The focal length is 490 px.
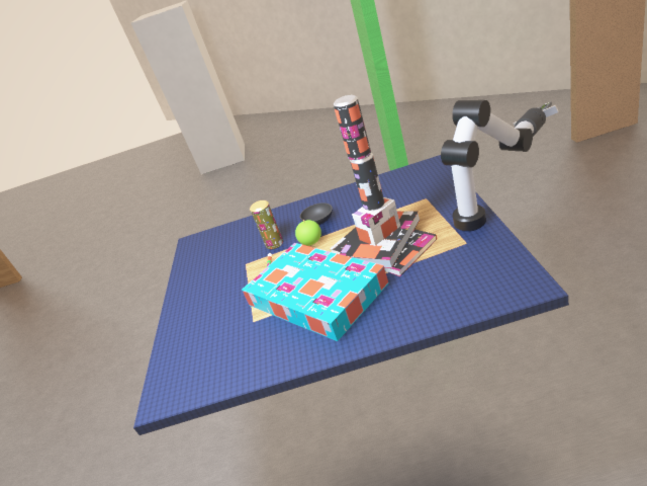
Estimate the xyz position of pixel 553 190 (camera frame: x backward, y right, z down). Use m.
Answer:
(-2.637, 1.226, -0.278)

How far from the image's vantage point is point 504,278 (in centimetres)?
102.9

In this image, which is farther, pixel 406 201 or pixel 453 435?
pixel 453 435

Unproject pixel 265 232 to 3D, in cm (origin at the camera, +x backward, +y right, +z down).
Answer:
(-134.7, -15.8, -2.9)

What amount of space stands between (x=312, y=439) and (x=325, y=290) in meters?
0.947

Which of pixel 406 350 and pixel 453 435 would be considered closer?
pixel 406 350

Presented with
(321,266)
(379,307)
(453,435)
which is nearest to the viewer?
(379,307)

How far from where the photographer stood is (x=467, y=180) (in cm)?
113.4

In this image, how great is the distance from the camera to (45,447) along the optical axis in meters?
2.151

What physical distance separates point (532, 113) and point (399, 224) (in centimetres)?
48.9

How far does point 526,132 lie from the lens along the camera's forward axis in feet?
4.068

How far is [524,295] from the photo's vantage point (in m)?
0.977

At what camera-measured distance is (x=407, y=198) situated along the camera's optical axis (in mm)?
1401

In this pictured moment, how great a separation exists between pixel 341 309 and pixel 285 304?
0.136 m

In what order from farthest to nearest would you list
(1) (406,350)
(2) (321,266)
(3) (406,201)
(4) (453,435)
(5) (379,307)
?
(4) (453,435), (3) (406,201), (2) (321,266), (5) (379,307), (1) (406,350)

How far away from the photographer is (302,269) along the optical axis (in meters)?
1.166

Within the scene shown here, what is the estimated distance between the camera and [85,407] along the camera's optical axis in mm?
2286

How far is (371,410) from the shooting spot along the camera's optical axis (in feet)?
6.010

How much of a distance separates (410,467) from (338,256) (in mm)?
862

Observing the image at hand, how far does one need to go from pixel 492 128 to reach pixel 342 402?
3.917 feet

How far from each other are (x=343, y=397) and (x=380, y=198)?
1038mm

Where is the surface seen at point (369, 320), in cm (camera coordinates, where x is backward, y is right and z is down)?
(-104.2, 9.7, 16.3)
